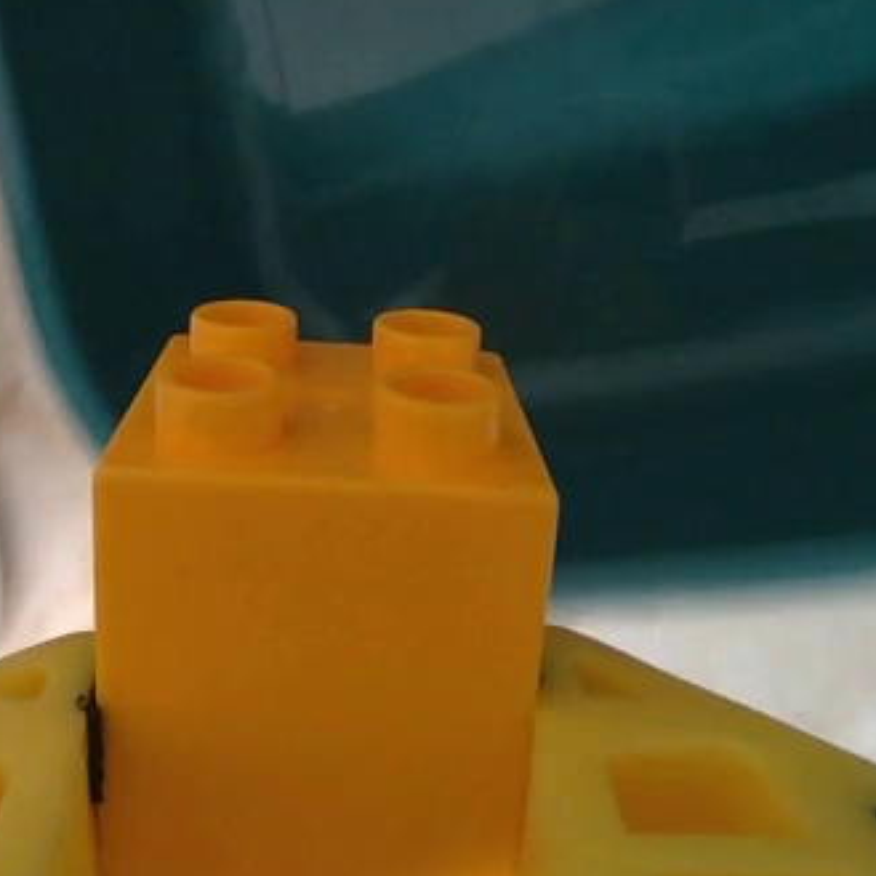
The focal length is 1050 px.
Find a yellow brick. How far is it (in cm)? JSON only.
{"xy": [328, 512], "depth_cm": 6.8}
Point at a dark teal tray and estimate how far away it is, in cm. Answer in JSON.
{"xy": [765, 145], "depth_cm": 17.3}
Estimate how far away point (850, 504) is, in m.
0.129
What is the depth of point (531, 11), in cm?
18.1
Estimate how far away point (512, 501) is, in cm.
6.8
